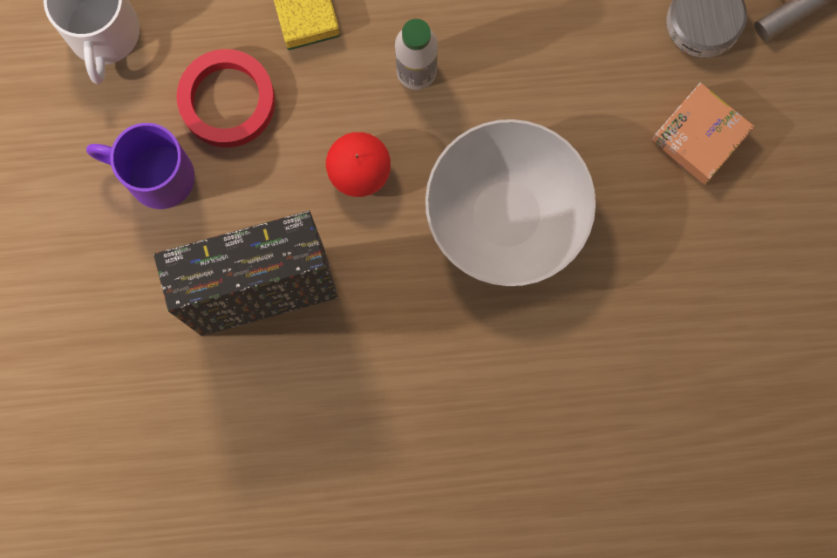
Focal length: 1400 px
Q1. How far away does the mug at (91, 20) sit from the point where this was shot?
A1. 1.59 metres

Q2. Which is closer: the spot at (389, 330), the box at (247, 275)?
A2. The box at (247, 275)

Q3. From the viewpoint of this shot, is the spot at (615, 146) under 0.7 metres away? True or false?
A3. False

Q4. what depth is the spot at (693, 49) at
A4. 1.56 metres

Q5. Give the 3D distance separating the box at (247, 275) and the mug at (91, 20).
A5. 0.44 metres

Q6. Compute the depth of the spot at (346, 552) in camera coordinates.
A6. 1.50 metres

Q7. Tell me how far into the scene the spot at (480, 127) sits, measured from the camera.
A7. 1.50 metres

